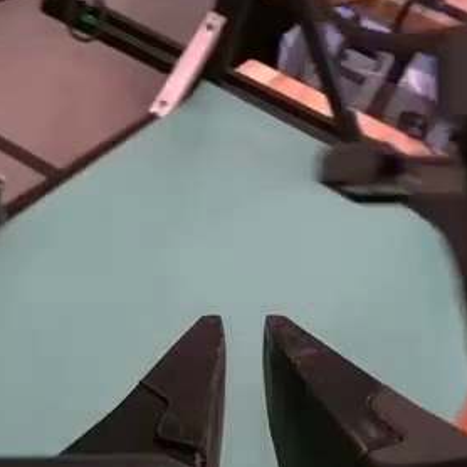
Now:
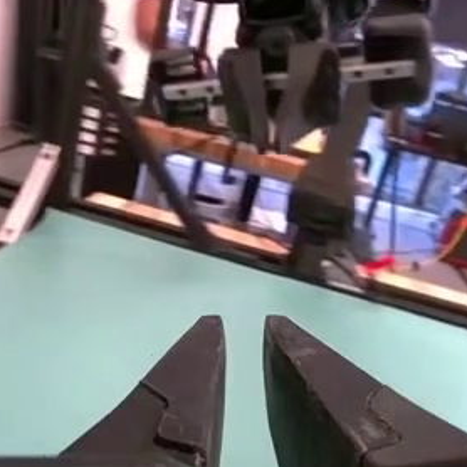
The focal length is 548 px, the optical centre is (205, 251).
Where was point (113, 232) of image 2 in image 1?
[259, 116]
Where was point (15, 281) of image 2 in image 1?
[164, 164]
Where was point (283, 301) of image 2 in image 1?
[420, 227]
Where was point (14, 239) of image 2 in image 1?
[166, 112]
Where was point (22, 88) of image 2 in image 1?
out of view
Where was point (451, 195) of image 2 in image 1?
out of view
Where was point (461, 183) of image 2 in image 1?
out of view
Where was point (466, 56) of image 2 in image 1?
out of view
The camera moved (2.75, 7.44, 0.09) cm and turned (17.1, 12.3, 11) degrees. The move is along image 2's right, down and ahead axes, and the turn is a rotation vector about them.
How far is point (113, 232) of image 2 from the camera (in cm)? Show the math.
Match in image 1: (259, 116)
Lens distortion: small
Without the rotation = (259, 116) rotated by (-17.1, -12.3, -11) degrees = (130, 285)
Disparity in y = 285 - 232 = 53 px
Pixels from centre = 285 - 251 = 34 px
Depth = (focal length · move down - pixels from centre · move ahead) / disparity = (548 · 7.44 - 34 · 0.09) / 53 = (4077.12 - 3.06) / 53 = 4074.06 / 53 = 76.9 cm
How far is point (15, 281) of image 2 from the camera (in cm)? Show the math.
Match in image 1: (164, 164)
Lens distortion: small
Without the rotation = (164, 164) rotated by (-17.1, -12.3, -11) degrees = (41, 350)
Disparity in y = 350 - 281 = 69 px
Pixels from centre = 350 - 251 = 99 px
Depth = (focal length · move down - pixels from centre · move ahead) / disparity = (548 · 7.44 - 99 · 0.09) / 69 = (4077.12 - 8.91) / 69 = 4068.21 / 69 = 59.0 cm
